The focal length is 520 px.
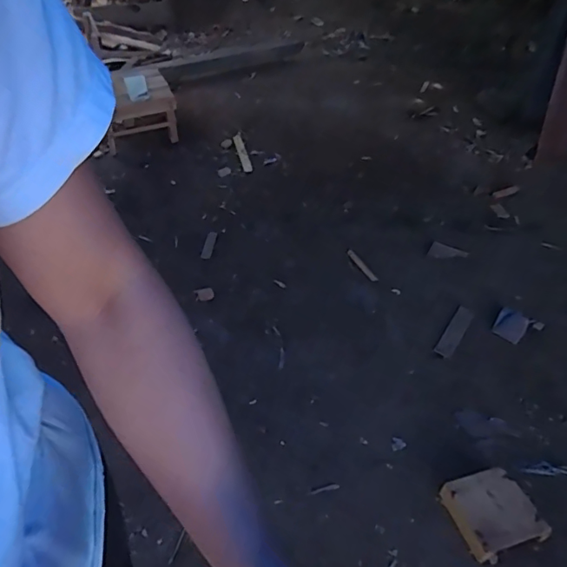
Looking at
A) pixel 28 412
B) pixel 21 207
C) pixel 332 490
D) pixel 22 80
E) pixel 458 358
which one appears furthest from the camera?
pixel 458 358

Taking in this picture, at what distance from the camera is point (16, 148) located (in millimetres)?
197

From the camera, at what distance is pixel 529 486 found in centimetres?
131.4

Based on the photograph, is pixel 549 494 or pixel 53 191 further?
pixel 549 494

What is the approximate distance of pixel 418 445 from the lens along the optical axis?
1.37m

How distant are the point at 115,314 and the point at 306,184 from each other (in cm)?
190.8

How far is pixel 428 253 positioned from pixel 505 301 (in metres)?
0.28

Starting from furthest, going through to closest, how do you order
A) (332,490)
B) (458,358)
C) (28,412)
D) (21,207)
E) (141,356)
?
(458,358), (332,490), (28,412), (141,356), (21,207)

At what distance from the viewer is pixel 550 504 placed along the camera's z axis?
1287 mm

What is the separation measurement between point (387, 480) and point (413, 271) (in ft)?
2.36

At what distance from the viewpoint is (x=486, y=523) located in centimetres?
118.9

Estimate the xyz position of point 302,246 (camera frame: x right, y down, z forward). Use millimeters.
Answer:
(58, -140, 1854)

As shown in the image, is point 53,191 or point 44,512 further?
point 44,512

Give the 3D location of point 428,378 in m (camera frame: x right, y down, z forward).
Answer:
(0.383, 0.249, 1.503)

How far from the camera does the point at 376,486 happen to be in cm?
129.9

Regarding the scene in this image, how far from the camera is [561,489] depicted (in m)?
1.32

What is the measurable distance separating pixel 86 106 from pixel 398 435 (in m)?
1.30

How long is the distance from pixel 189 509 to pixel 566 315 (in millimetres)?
1634

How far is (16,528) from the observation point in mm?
288

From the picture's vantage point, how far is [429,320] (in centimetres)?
164.5

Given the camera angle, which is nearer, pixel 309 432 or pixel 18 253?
pixel 18 253

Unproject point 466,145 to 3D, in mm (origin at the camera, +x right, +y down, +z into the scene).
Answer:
(791, -620, 2364)

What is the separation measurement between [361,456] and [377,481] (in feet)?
0.22
